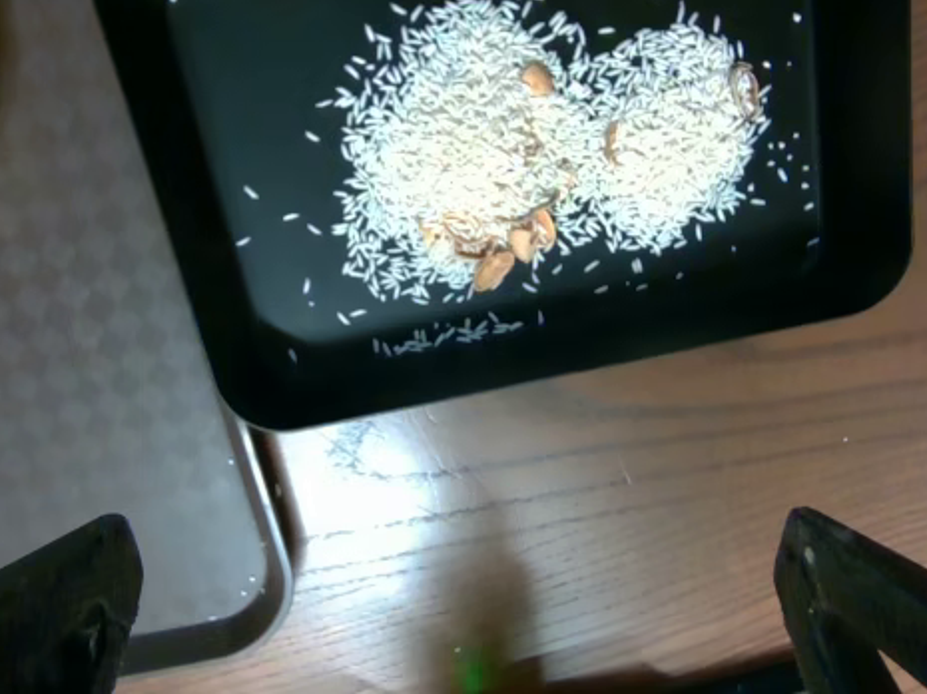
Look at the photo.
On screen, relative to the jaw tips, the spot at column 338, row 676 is lower.
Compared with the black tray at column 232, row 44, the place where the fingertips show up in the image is lower.
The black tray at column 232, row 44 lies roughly 9.0 inches from the fingertips.
